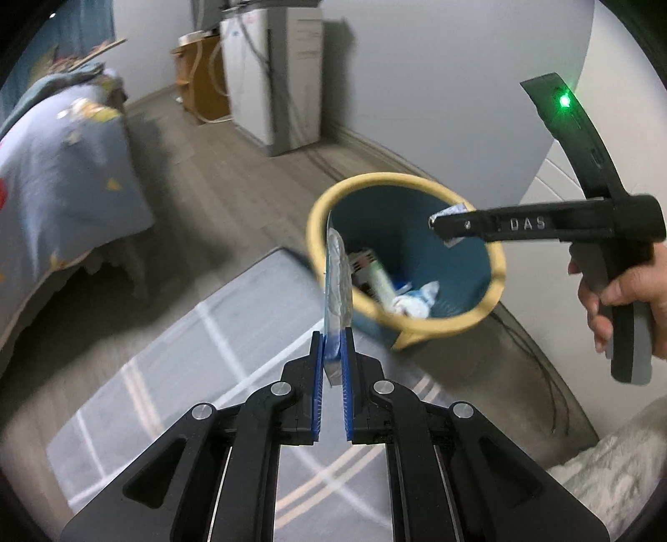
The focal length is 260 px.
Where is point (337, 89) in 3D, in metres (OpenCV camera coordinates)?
(0.013, -0.690, 0.775)

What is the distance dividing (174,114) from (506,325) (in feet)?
6.985

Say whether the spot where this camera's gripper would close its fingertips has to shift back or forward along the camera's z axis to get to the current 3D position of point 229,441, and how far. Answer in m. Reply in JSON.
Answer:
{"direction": "back", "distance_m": 0.070}

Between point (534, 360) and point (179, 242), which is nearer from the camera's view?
point (534, 360)

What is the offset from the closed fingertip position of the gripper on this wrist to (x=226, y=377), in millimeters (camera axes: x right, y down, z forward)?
(-108, 68, 98)

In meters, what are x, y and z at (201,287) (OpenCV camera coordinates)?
(-0.311, 0.028, 0.545)

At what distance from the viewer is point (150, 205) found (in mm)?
706

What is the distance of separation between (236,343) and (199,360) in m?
0.047

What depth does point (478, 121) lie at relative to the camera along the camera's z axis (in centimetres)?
47.9

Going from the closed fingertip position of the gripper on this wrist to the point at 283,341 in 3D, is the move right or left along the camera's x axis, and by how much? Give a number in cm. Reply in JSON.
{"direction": "left", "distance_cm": 5.2}

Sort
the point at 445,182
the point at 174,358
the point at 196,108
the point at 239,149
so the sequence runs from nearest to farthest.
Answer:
the point at 174,358 → the point at 445,182 → the point at 239,149 → the point at 196,108

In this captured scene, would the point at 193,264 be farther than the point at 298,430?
Yes

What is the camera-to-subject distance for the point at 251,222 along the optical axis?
2.185ft

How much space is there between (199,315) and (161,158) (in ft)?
3.542

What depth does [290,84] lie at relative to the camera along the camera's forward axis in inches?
26.52

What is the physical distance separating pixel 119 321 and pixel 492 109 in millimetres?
1053

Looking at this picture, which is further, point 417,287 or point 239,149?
point 239,149

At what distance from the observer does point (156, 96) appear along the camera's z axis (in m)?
1.748

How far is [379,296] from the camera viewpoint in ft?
1.448

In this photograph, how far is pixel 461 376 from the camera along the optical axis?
45.6 cm

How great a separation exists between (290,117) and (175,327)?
32.03 inches

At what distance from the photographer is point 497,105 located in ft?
1.346

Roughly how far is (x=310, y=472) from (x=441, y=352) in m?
0.390

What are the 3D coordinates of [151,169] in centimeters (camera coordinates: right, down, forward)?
(-80.6, -46.8, 84.8)

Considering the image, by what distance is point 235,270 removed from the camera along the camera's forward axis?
1.891 ft

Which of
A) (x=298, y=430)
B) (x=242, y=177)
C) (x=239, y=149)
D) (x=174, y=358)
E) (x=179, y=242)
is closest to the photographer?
(x=298, y=430)

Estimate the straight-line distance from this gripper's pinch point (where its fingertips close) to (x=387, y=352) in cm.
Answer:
13.5
